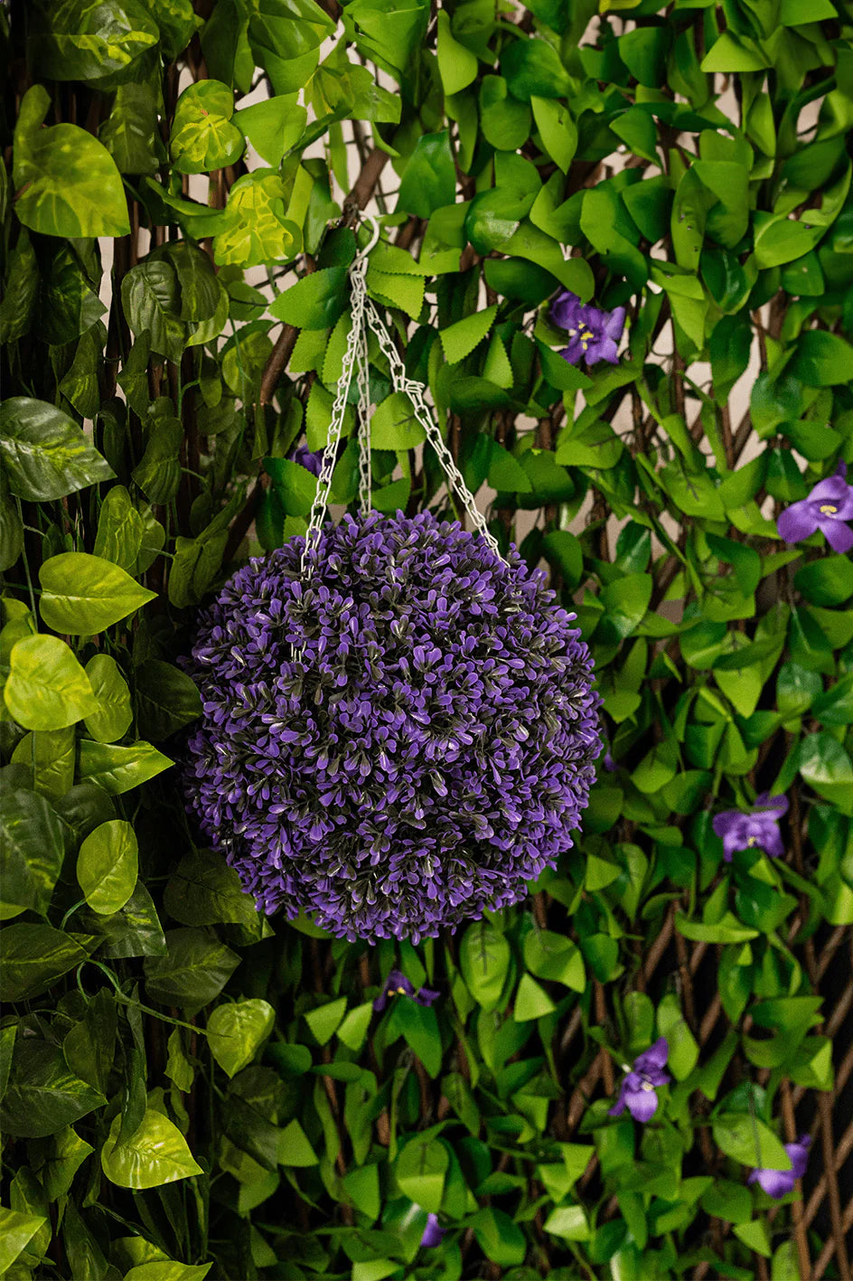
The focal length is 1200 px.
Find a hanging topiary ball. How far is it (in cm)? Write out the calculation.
Pixel: (389, 728)
Opposite edges: (378, 936), (401, 516)
Apparent size = sqrt((401 - 378)**2 + (936 - 516)**2) = 421 px
Actual size ~ 25.9 cm
Depth = focal length * actual size / apparent size = 1200 * 25.9 / 421 = 73.8 cm
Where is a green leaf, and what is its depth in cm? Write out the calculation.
Pixel: (64, 177)
Opposite edges: (21, 103), (100, 235)
Apparent size = sqrt((100 - 21)**2 + (235 - 103)**2) = 154 px
Actual size ~ 8.3 cm
Depth = focal length * actual size / apparent size = 1200 * 8.3 / 154 = 64.7 cm
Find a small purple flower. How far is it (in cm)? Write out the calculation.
Pixel: (643, 1083)
Opposite edges: (619, 1116), (665, 1037)
Apparent size = sqrt((665 - 619)**2 + (1116 - 1037)**2) = 91 px
Actual size ~ 7.4 cm
Depth = focal length * actual size / apparent size = 1200 * 7.4 / 91 = 97.6 cm
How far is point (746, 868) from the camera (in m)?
0.97
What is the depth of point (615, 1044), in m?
0.98
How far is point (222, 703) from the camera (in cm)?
74.5
